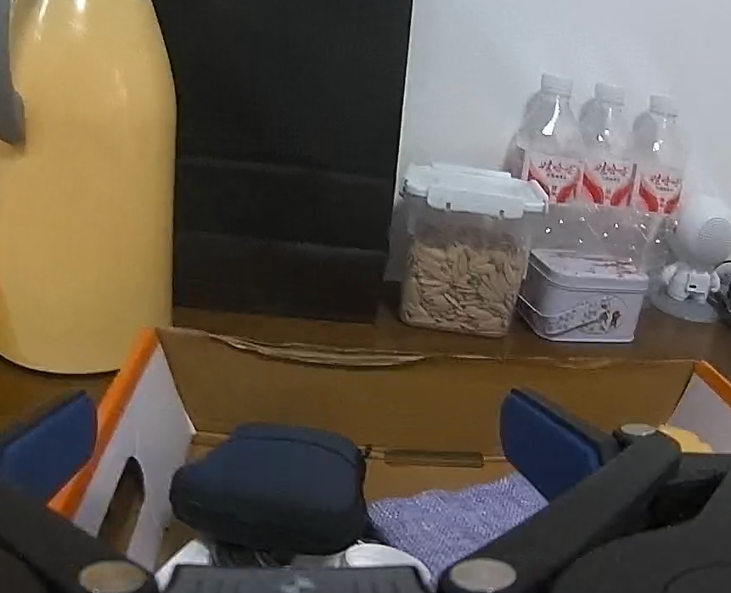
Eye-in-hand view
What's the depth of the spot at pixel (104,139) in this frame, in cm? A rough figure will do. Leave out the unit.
35
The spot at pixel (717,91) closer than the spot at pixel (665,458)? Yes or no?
No.
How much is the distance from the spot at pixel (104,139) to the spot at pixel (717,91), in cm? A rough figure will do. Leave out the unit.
64
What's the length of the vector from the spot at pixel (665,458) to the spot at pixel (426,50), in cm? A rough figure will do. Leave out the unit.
56
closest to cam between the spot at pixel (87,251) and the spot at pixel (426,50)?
spot at pixel (87,251)
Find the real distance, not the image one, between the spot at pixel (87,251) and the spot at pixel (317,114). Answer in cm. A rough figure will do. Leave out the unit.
21
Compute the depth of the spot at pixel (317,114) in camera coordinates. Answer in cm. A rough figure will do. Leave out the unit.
49
